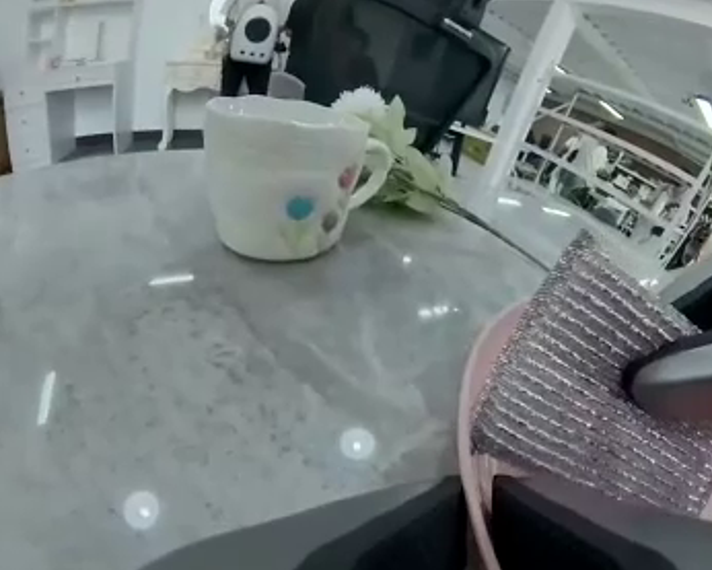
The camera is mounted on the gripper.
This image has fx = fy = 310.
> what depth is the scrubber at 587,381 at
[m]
0.081 meters.
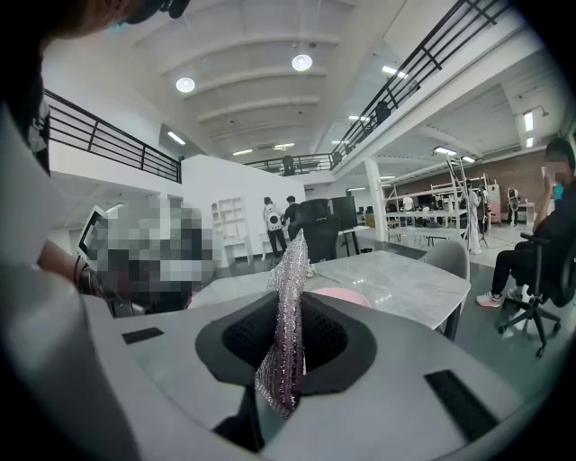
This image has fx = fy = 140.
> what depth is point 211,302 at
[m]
0.553 meters.
